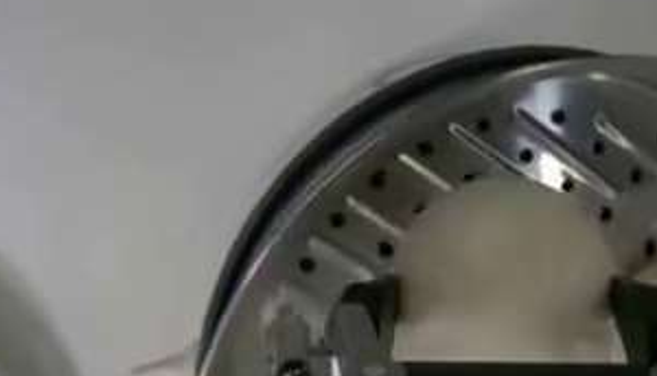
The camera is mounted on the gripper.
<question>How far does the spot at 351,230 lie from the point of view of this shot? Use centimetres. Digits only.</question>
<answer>31.3</answer>
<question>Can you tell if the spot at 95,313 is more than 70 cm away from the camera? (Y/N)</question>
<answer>N</answer>
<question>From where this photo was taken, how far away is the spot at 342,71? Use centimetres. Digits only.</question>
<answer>44.8</answer>
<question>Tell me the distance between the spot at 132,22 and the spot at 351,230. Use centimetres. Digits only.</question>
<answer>20.4</answer>
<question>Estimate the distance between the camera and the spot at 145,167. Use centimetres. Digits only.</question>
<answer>45.0</answer>
